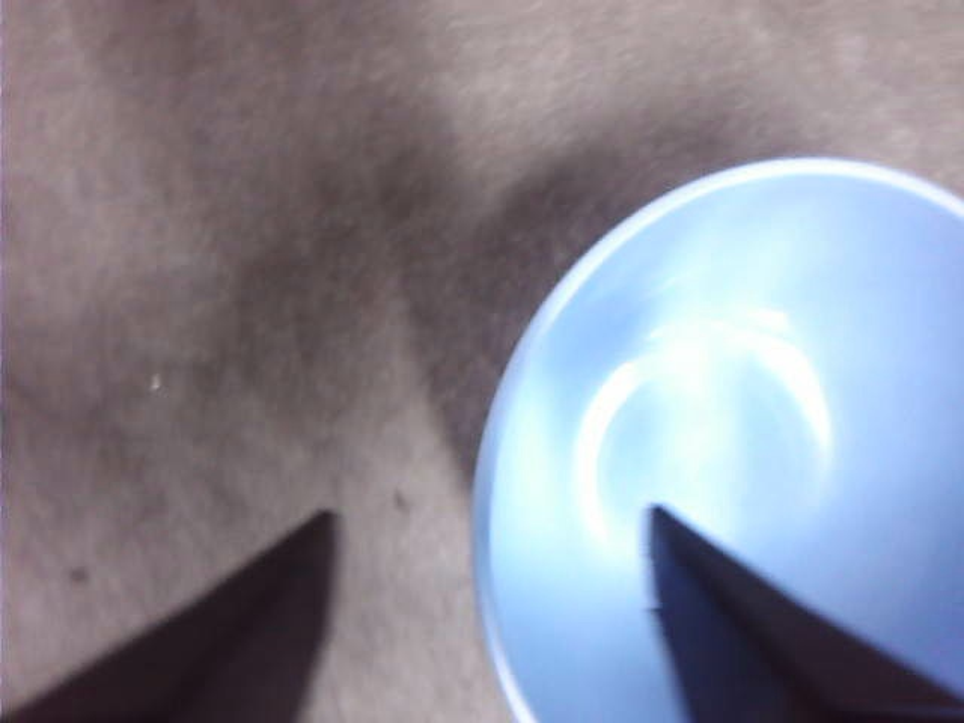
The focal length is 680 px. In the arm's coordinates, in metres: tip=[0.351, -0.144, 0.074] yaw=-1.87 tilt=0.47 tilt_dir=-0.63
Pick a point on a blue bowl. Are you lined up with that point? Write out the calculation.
Blue bowl: pixel (741, 365)
Where the gripper would land: (498, 526)
Error right in the image ≈ 0.070 m
Error up in the image ≈ 0.033 m
Image right, in the arm's axes = (cos(yaw), sin(yaw)) = (cos(-1.87), sin(-1.87)) = (-0.295, -0.956)
Image up, in the arm's axes = (-sin(yaw), cos(yaw)) = (0.956, -0.295)
Move = error right × image right + error up × image up = 0.070 × (-0.295, -0.956) + 0.033 × (0.956, -0.295) = (0.011, -0.077) m
New position = tip + move = (0.351, -0.144) + (0.011, -0.077) = (0.362, -0.221) m
Length of the move = √(0.011² + (-0.077)²) = 0.078 m
Lined up (within 0.02 m)? 0.078 ≥ 0.02, so no
